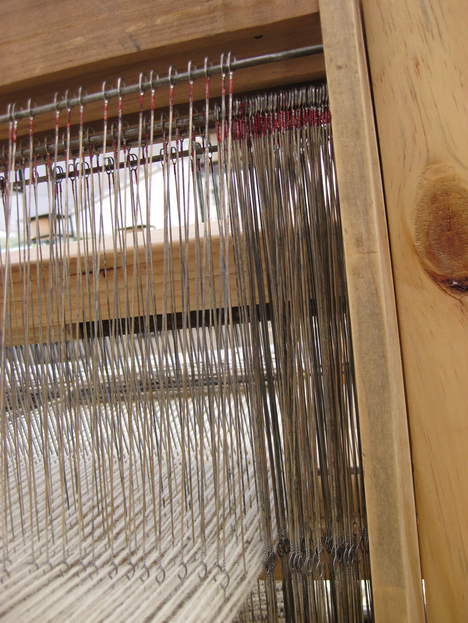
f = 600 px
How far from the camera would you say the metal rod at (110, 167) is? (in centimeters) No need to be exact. About 23 centimeters.
